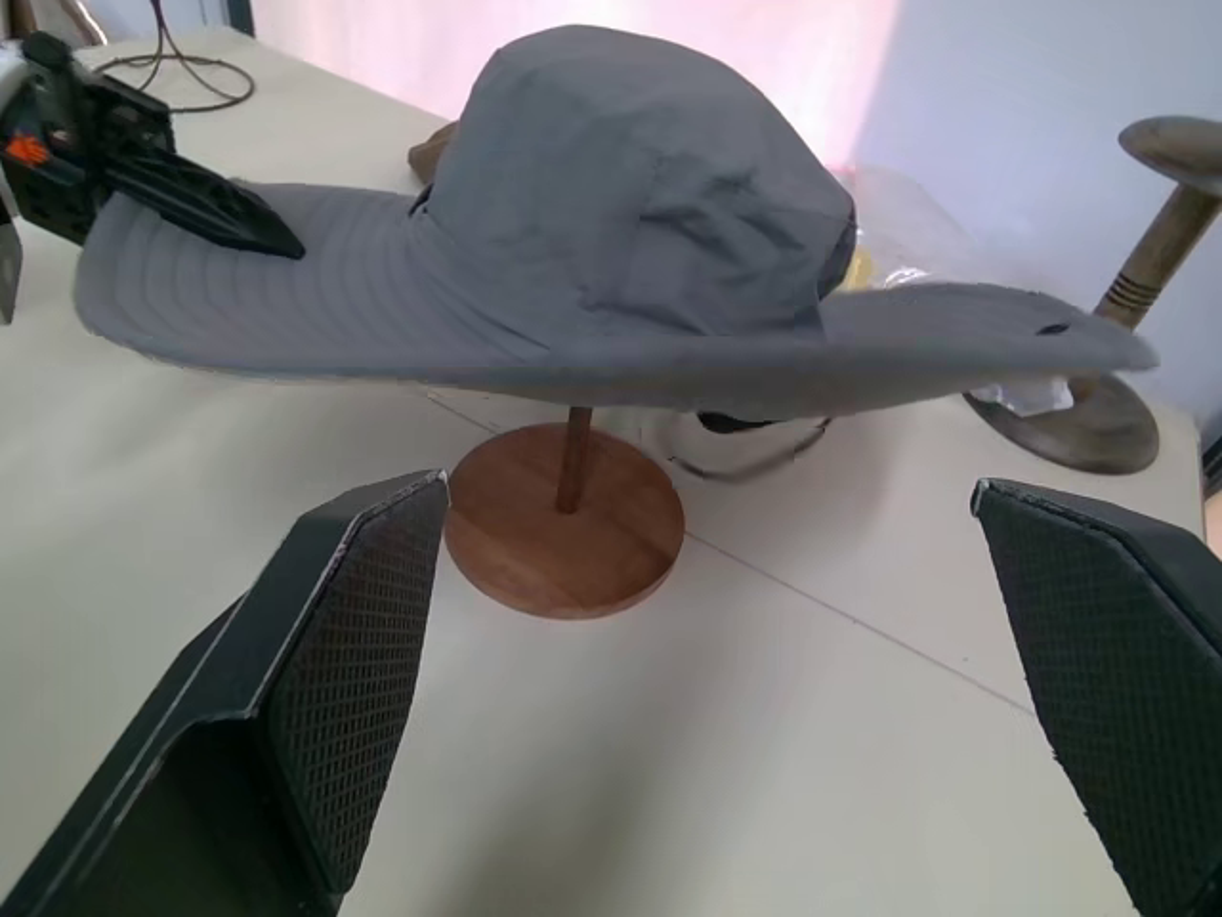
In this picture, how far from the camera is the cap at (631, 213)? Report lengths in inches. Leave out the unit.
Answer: 9.5
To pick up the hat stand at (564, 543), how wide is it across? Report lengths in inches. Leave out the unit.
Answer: 5.2
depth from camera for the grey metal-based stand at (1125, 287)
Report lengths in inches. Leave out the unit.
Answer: 19.0
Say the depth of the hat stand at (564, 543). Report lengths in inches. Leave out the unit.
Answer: 15.4
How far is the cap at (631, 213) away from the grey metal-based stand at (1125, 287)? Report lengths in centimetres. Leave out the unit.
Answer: 41.1
